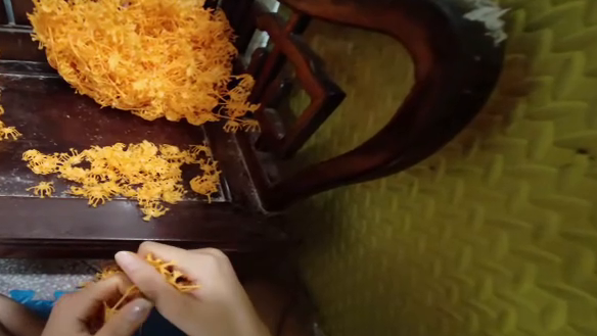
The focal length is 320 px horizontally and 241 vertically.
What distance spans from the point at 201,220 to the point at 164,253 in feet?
0.615

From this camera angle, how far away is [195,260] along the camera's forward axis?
19.0cm

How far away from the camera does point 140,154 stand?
0.382m

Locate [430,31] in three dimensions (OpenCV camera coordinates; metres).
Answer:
(0.069, -0.109, 0.286)

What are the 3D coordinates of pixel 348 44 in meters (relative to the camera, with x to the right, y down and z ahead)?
(0.045, -0.187, 0.489)

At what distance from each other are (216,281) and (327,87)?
272 millimetres

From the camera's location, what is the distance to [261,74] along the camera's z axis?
0.489 meters

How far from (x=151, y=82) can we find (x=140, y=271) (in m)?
0.370

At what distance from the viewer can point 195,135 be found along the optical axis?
50.6cm

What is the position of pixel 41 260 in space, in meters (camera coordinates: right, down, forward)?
(-0.472, 0.237, 0.490)

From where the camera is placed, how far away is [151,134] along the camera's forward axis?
1.545ft

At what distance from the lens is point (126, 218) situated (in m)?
0.327

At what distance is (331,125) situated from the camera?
0.529 m

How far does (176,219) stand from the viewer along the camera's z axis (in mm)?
359

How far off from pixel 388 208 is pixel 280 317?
325 mm

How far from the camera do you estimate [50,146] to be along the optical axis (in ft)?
1.208
